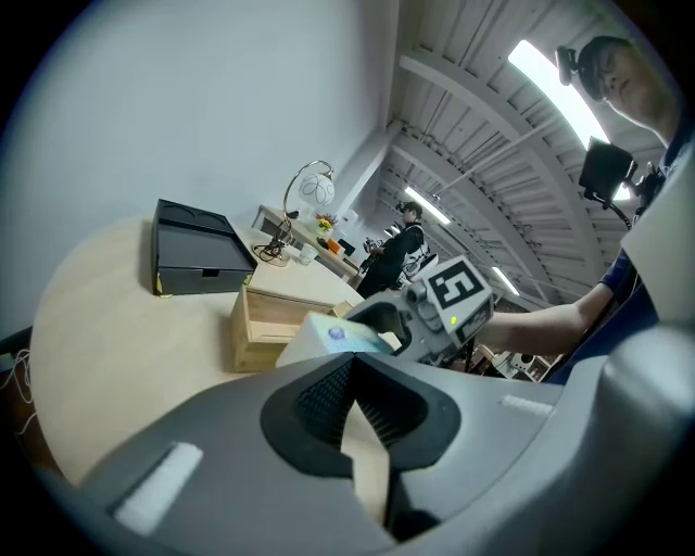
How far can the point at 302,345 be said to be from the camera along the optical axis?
5.53 inches

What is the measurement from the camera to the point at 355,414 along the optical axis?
23.8cm

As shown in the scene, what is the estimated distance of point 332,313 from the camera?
0.363 meters
